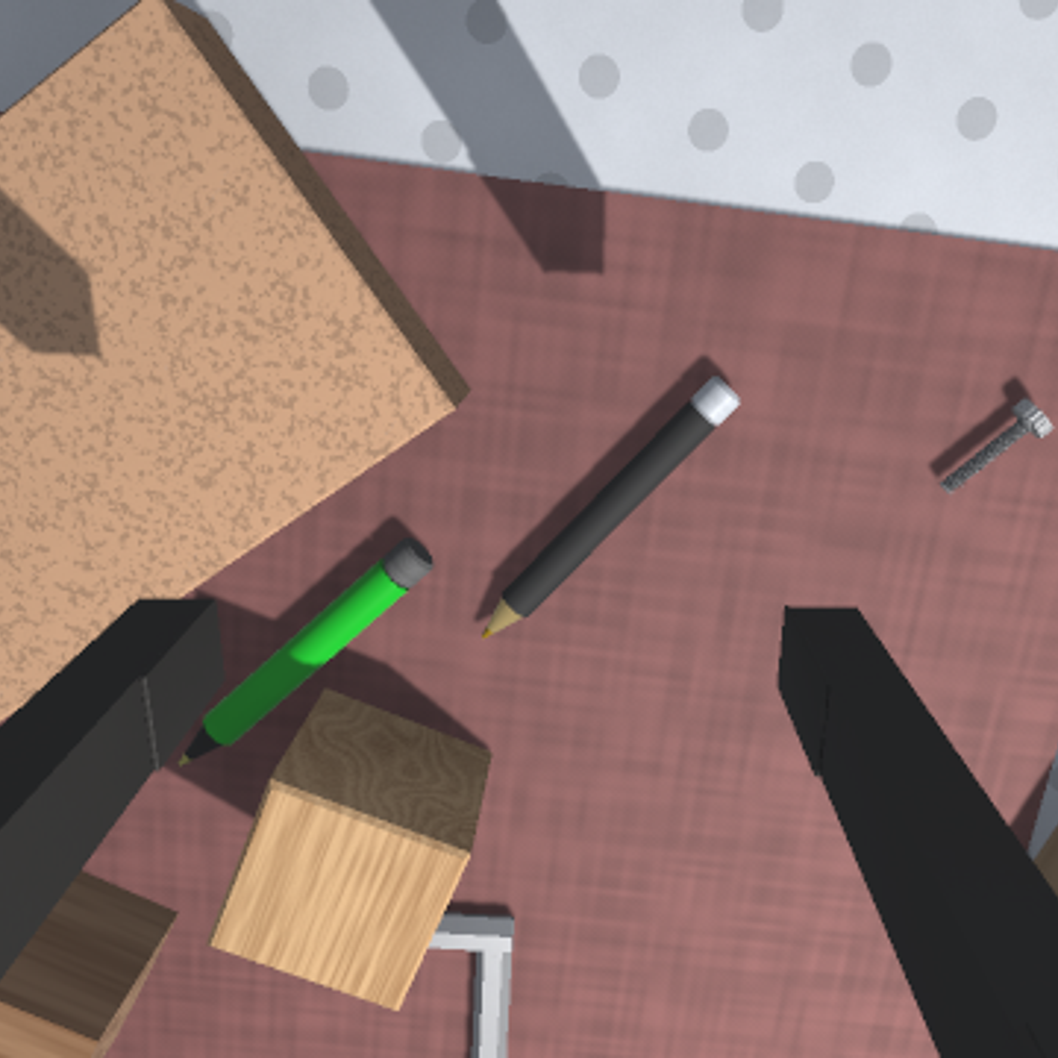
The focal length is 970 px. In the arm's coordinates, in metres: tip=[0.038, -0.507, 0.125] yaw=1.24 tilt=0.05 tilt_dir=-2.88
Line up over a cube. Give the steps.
Cube: at (354, 850)
Going straight down, the gripper lands at: (536, 503)
Gap right in the picture ≈ -0.035 m
Gap up in the picture ≈ -0.066 m
Picture right, in the arm's axes = (cos(yaw), sin(yaw)) = (cos(1.24), sin(1.24)) = (0.325, 0.946)
Picture up, in the arm's axes = (-sin(yaw), cos(yaw)) = (-0.946, 0.325)
Move = gap right × picture right + gap up × picture up = -0.035 × (0.325, 0.946) + (-0.066) × (-0.946, 0.325) = (0.051, -0.055) m
Target = tip + move = (0.038, -0.507) + (0.051, -0.055) = (0.089, -0.562) m
Length of the move = √(0.051² + (-0.055)²) = 0.075 m
Lined up already (within 0.02 m)? 0.075 ≥ 0.02, so no
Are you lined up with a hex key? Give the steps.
Hex key: at (489, 974)
Going straight down, the gripper lands at: (536, 503)
Gap right in the picture ≈ -0.011 m
Gap up in the picture ≈ -0.132 m
Picture right, in the arm's axes = (cos(yaw), sin(yaw)) = (cos(1.24), sin(1.24)) = (0.325, 0.946)
Picture up, in the arm's axes = (-sin(yaw), cos(yaw)) = (-0.946, 0.325)
Move = gap right × picture right + gap up × picture up = -0.011 × (0.325, 0.946) + (-0.132) × (-0.946, 0.325) = (0.121, -0.053) m
Target = tip + move = (0.038, -0.507) + (0.121, -0.053) = (0.159, -0.560) m
Length of the move = √(0.121² + (-0.053)²) = 0.132 m
Lined up (within 0.02 m)? 0.132 ≥ 0.02, so no
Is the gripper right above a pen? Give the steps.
Pen: at (615, 501)
Going straight down, the gripper lands at: (536, 503)
Gap right in the picture ≈ 0.019 m
Gap up in the picture ≈ 0.003 m
Picture right, in the arm's axes = (cos(yaw), sin(yaw)) = (cos(1.24), sin(1.24)) = (0.325, 0.946)
Picture up, in the arm's axes = (-sin(yaw), cos(yaw)) = (-0.946, 0.325)
Move = gap right × picture right + gap up × picture up = 0.019 × (0.325, 0.946) + 0.003 × (-0.946, 0.325) = (0.003, 0.019) m
Target = tip + move = (0.038, -0.507) + (0.003, 0.019) = (0.041, -0.488) m
Length of the move = √(0.003² + 0.019²) = 0.019 m
Lined up (within 0.02 m)? 0.019 < 0.02, so yes
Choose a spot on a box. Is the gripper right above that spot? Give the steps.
Box: at (33, 404)
Going straight down, the gripper lands at: (536, 503)
Gap right in the picture ≈ -0.103 m
Gap up in the picture ≈ 0.026 m
Picture right, in the arm's axes = (cos(yaw), sin(yaw)) = (cos(1.24), sin(1.24)) = (0.325, 0.946)
Picture up, in the arm's axes = (-sin(yaw), cos(yaw)) = (-0.946, 0.325)
Move = gap right × picture right + gap up × picture up = -0.103 × (0.325, 0.946) + 0.026 × (-0.946, 0.325) = (-0.058, -0.089) m
Target = tip + move = (0.038, -0.507) + (-0.058, -0.089) = (-0.020, -0.596) m
Length of the move = √((-0.058)² + (-0.089)²) = 0.106 m
Lined up (within 0.02 m)? 0.106 ≥ 0.02, so no
